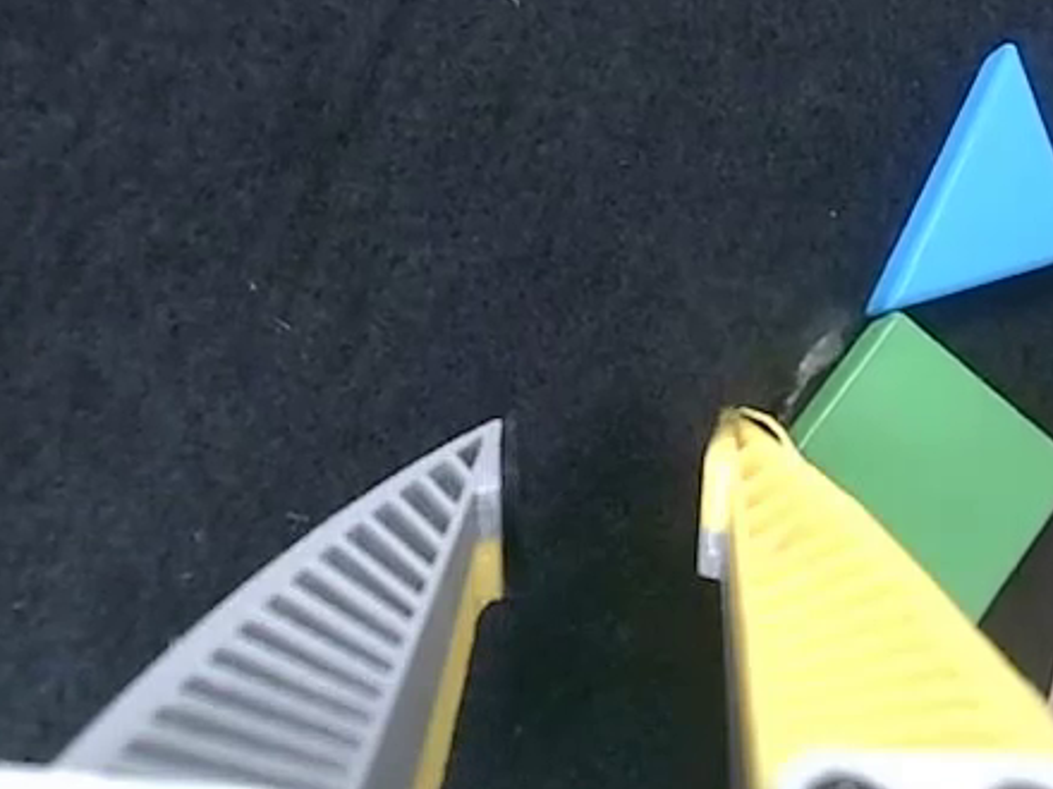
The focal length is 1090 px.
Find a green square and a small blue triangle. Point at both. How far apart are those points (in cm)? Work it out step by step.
Green square: at (908, 429), depth ≈ 14.8 cm
Small blue triangle: at (991, 218), depth ≈ 15.5 cm
Gap in the image plane ≈ 3.2 cm
Depth gap = 15.5 - 14.8 = 0.7 cm
Straight-line distance = √(gap in the image plane² + depth gap²) = √(3.2² + 0.7²) = 3.3 cm
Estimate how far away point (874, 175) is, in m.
0.162
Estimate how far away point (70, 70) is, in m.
0.150
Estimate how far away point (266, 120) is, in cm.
15.2
